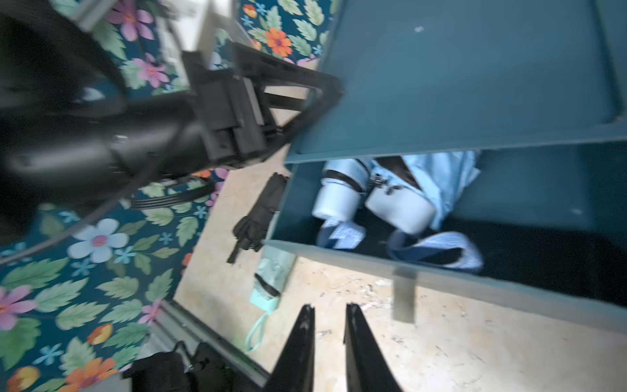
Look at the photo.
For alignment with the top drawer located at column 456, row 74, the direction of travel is right.
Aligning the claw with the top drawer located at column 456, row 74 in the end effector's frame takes 0.075 meters to the right and 0.088 meters up.
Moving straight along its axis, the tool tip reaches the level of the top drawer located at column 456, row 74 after 0.077 meters.
